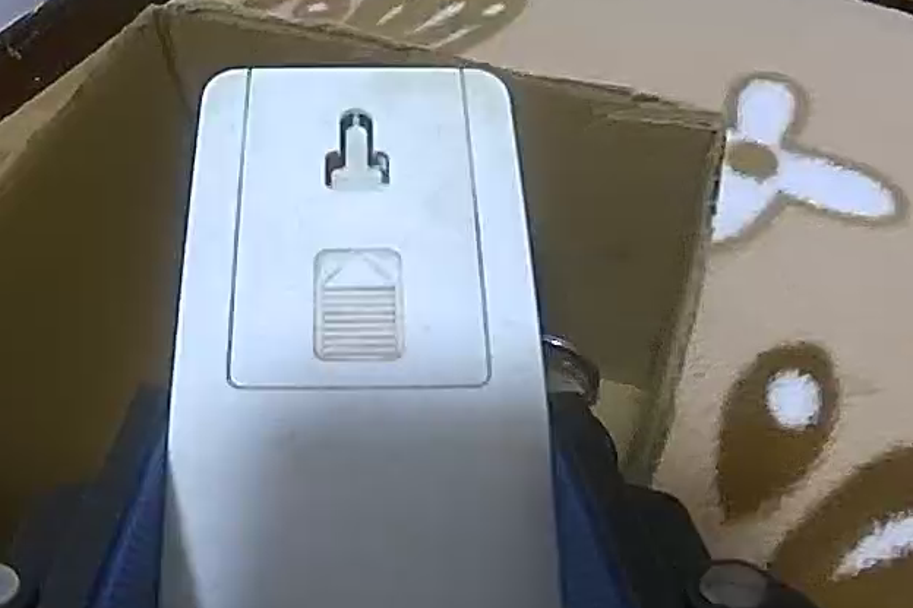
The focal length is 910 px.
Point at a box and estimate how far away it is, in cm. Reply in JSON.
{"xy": [10, 325], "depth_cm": 19.5}
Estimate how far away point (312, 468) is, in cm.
10.8
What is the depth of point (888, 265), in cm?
26.0
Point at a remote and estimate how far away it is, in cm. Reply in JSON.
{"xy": [362, 442], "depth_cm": 10.9}
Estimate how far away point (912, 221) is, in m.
0.27
